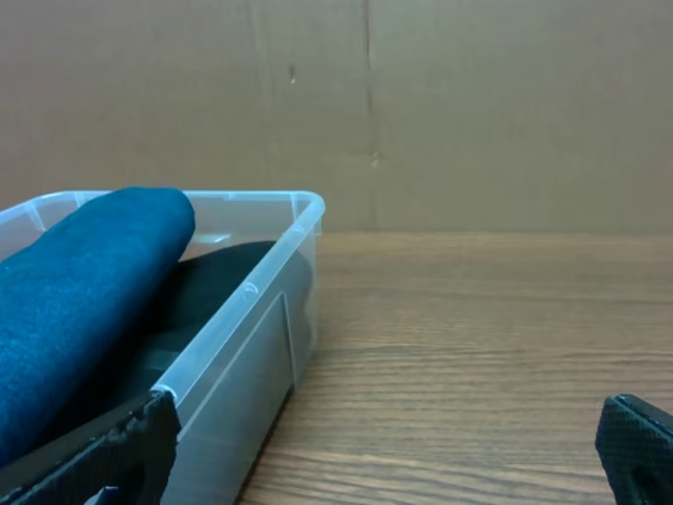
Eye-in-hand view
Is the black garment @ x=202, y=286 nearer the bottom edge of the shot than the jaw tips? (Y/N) N.
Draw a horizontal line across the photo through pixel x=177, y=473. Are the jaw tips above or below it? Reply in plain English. The jaw tips appear above pixel x=177, y=473 in the photo.
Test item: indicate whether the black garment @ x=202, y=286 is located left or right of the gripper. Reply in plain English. I'm going with left.
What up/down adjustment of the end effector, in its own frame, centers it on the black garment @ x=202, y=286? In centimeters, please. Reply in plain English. Move the gripper 8.9 centimeters down.
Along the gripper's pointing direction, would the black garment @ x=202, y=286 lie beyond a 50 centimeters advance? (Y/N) N
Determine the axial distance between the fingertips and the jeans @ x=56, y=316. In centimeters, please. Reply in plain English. About 11.3 centimeters along the axis.
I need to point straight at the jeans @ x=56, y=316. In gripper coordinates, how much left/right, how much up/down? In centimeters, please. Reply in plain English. Move 16.1 centimeters to the left and 4.9 centimeters down.
